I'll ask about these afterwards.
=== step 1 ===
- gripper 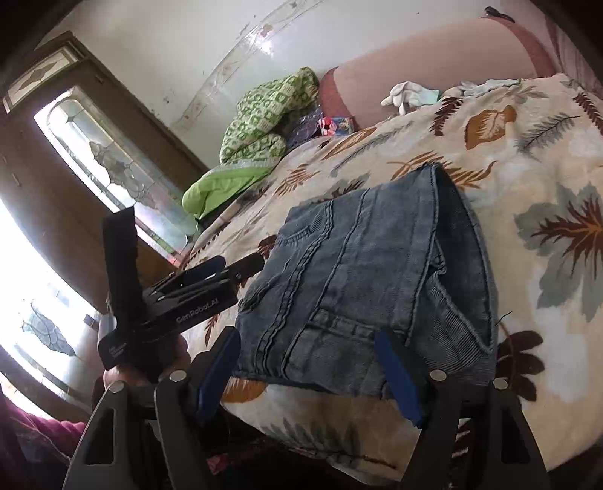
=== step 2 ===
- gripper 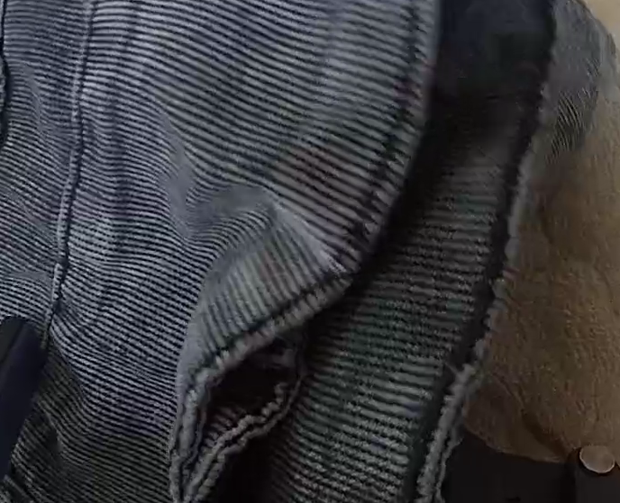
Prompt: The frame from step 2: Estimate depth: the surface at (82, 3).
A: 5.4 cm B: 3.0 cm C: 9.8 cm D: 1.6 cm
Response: C

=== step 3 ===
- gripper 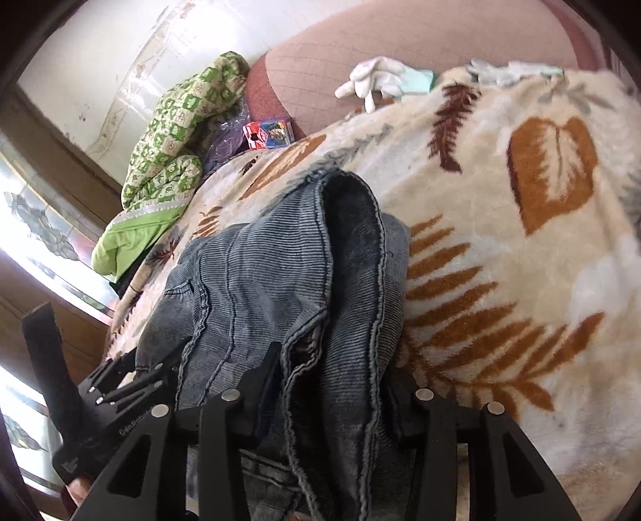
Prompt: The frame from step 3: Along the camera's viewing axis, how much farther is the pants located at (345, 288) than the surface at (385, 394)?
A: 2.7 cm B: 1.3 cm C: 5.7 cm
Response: A

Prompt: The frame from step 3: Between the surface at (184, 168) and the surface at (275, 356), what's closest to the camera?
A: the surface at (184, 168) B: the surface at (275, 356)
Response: B

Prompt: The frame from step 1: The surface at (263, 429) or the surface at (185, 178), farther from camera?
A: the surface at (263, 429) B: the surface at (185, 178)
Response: B

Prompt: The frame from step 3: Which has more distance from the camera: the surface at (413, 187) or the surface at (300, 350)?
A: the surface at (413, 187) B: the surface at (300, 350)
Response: A

